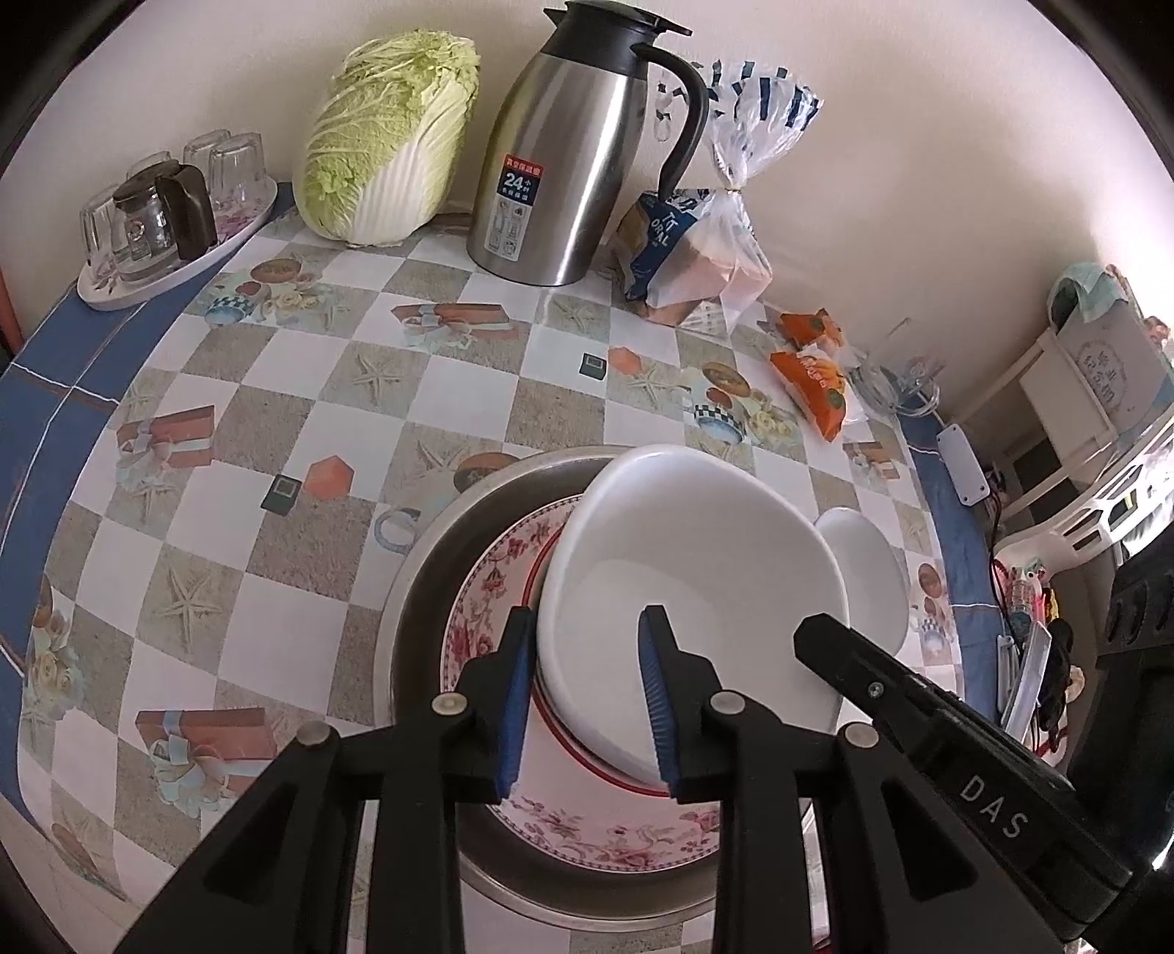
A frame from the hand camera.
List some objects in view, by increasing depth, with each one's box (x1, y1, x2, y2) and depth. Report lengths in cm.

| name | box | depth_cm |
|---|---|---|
| large metal bowl | [374, 447, 717, 931] | 12.8 |
| pink floral plate | [440, 497, 719, 873] | 16.5 |
| bread in plastic bag | [612, 62, 821, 332] | 32.3 |
| orange snack packet | [770, 352, 847, 441] | 38.9 |
| orange snack packet | [776, 309, 846, 354] | 45.6 |
| white power bank | [937, 424, 991, 506] | 46.6 |

